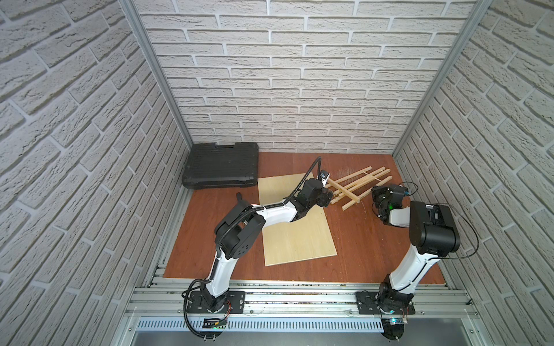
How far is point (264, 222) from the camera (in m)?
0.53
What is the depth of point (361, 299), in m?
0.76
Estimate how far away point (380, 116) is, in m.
1.07
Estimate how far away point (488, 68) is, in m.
0.69
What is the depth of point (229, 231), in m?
0.48
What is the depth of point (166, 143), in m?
0.97
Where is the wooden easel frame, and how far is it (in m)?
(356, 186), 1.048 m
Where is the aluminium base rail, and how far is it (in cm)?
(271, 297), 77.6 cm
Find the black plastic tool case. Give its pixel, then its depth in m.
(209, 166), 1.073 m
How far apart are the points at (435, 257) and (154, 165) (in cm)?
103.0
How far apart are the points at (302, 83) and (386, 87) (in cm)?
38.7
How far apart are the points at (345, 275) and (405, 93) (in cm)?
85.4
